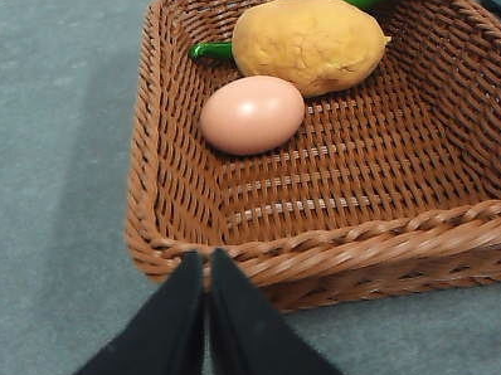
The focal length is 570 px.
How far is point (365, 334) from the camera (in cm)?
23.5
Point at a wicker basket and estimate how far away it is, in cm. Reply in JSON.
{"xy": [437, 175], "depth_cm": 29.1}
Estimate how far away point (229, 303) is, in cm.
9.6
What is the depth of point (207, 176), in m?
0.304
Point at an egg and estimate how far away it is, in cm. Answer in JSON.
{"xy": [252, 115], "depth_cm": 30.8}
